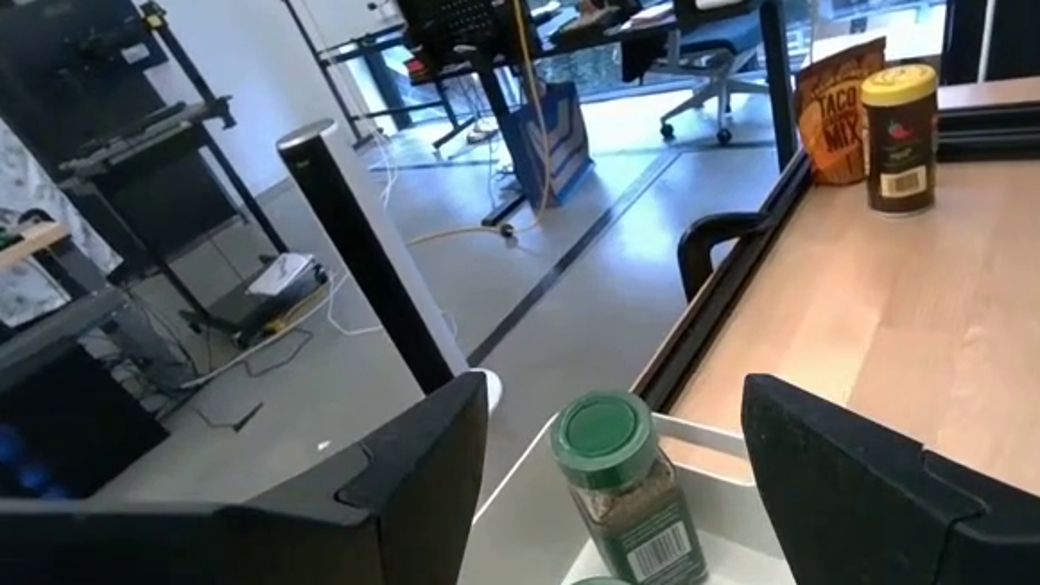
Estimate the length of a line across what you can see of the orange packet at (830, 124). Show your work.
True size ≈ 11.8 cm
Edges: (820, 184), (845, 48)
Size in the image = √((845 - 820)² + (184 - 48)²) = 138 px
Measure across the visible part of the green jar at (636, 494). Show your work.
True size ≈ 4.2 cm
Edges: (583, 517), (676, 479)
Size in the image = √((676 - 583)² + (517 - 479)²) = 100 px
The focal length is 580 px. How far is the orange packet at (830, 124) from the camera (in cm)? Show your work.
Distance = focal length · true size / size in the image = 580 · 11.8 / 138 = 49.6 cm
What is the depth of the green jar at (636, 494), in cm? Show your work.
Distance = focal length · true size / size in the image = 580 · 4.2 / 100 = 24.4 cm
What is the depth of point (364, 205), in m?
1.491
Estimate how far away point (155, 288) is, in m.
3.032
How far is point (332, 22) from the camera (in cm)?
382.1
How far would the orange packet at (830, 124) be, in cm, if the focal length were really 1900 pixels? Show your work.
Distance = focal length · true size / size in the image = 1900 · 11.8 / 138 = 162.5 cm
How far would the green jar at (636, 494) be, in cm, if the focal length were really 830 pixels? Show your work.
Distance = focal length · true size / size in the image = 830 · 4.2 / 100 = 34.9 cm
